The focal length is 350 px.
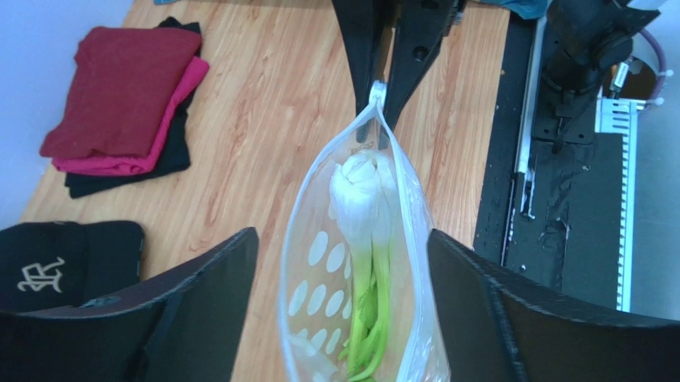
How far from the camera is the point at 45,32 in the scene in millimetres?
566

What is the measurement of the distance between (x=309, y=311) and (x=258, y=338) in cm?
24.7

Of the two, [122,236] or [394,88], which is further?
[122,236]

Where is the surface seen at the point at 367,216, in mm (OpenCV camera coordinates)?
(19, 17, 239)

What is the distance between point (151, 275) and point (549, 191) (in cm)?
54.8

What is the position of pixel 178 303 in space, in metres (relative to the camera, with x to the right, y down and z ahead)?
(-0.036, 0.025, 0.078)

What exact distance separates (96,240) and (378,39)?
1.666 ft

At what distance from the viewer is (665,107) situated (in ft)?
1.398

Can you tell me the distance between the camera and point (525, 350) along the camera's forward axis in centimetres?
6.8

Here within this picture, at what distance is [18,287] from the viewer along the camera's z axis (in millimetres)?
429

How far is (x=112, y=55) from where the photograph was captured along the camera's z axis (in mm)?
590

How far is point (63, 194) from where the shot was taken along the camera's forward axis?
57.2cm

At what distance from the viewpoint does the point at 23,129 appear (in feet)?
1.837

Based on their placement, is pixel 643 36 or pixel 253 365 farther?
pixel 643 36

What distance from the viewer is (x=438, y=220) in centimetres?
44.0

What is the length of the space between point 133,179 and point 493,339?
1.944 ft

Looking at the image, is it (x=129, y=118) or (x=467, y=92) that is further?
(x=129, y=118)
